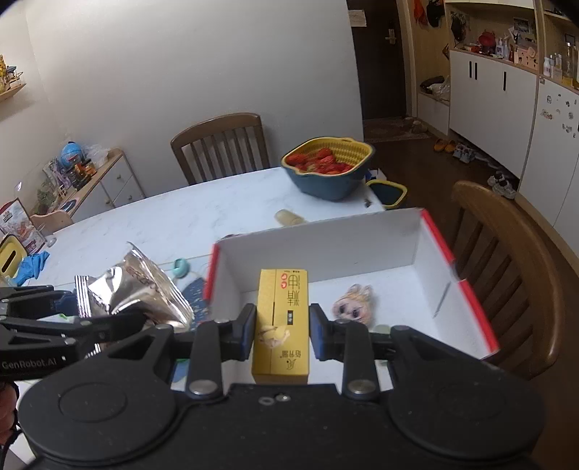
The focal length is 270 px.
Q1. Which of these is closer to the viewer: the surface at (259,177) or the surface at (207,354)?
A1. the surface at (207,354)

Q2. Which of the surface at (486,261) and the surface at (353,344) is at the greater distance from the camera?
A2. the surface at (486,261)

Q3. Range to the surface at (101,273)? Use cm.
A3. 53.4 centimetres

Q4. For this image, determine the depth of the surface at (375,231). Use cm.
A4. 34.6 centimetres

Q5. depth of the surface at (438,252)
Use cm.
A5. 28.3 centimetres

Q6. Estimate the distance that separates the surface at (207,354) and the surface at (375,231). Use cm.
A6. 31.5 centimetres

